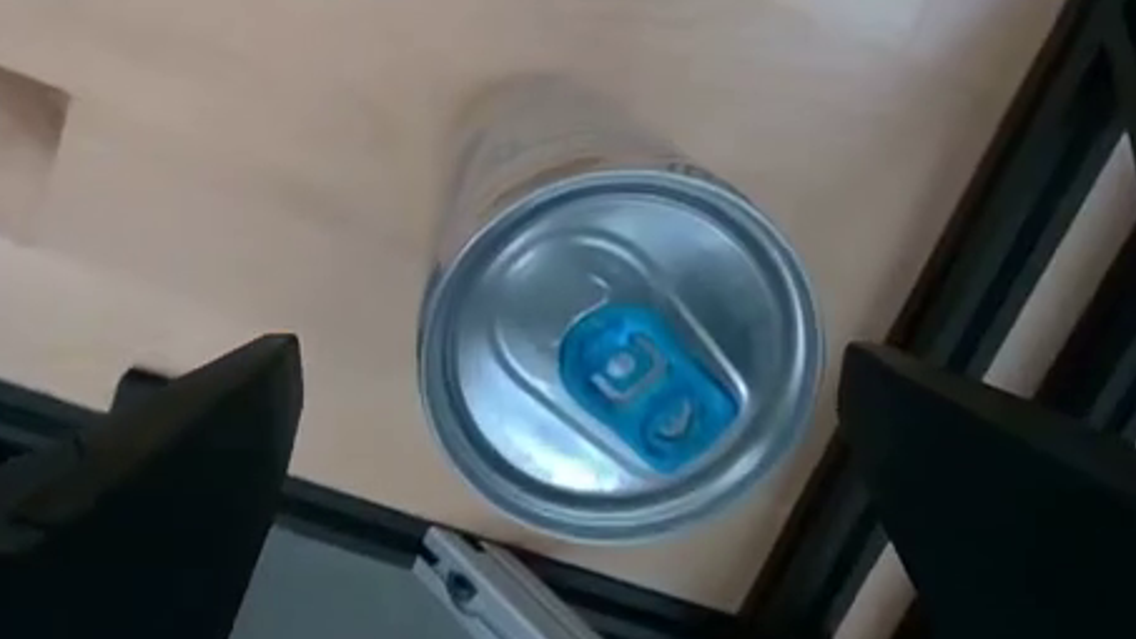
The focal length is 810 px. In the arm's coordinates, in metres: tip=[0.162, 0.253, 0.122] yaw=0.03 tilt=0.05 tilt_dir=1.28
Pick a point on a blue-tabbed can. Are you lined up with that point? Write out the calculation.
Blue-tabbed can: at (620, 357)
Going straight down, the gripper lands at: (575, 358)
Error right in the picture ≈ 0.005 m
Error up in the picture ≈ 0.003 m
Picture right, in the arm's axes = (cos(yaw), sin(yaw)) = (cos(0.03), sin(0.03)) = (1.000, 0.030)
Picture up, in the arm's axes = (-sin(yaw), cos(yaw)) = (-0.030, 1.000)
Move = error right · picture right + error up · picture up = 0.005 · (1.000, 0.030) + 0.003 · (-0.030, 1.000) = (0.005, 0.003) m
New position = tip + move = (0.162, 0.253) + (0.005, 0.003) = (0.167, 0.256) m
Distance to move = √(0.005² + 0.003²) = 0.006 m
Lined up (within 0.02 m)? 0.006 < 0.02, so yes
